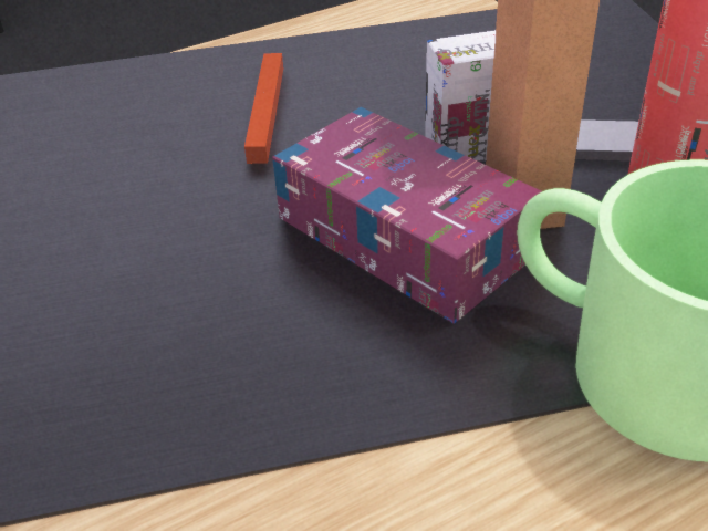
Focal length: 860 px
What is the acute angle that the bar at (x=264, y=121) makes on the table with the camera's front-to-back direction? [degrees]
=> 3 deg
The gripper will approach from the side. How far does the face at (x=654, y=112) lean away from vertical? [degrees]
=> 0 deg
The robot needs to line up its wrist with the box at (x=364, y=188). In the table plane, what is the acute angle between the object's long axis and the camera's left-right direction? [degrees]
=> 44 deg
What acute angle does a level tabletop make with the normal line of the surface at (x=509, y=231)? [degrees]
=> 0 deg
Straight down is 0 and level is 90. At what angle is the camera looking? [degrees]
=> 49 deg
